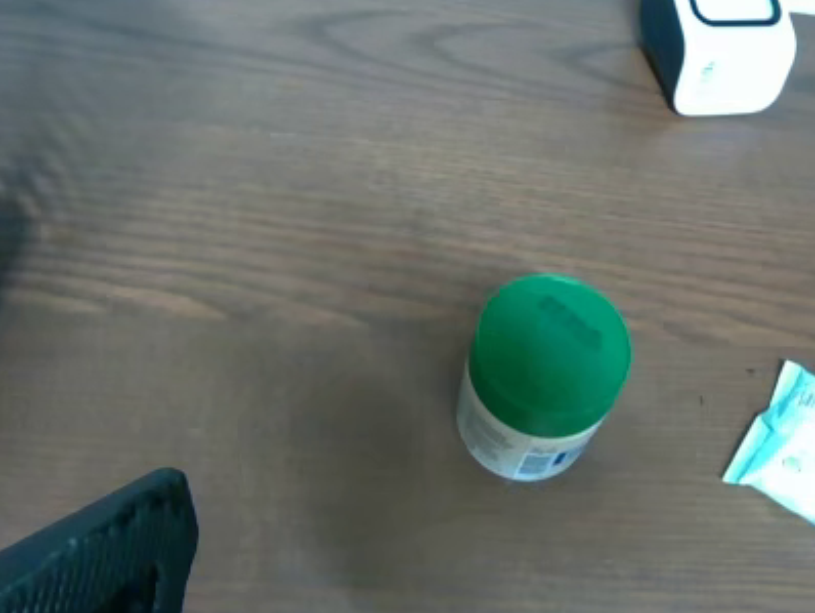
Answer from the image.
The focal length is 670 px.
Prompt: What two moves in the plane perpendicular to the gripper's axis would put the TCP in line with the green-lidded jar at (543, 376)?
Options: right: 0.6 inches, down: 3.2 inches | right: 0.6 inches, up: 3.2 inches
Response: right: 0.6 inches, down: 3.2 inches

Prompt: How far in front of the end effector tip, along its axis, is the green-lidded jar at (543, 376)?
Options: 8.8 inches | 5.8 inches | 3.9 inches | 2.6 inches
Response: 5.8 inches

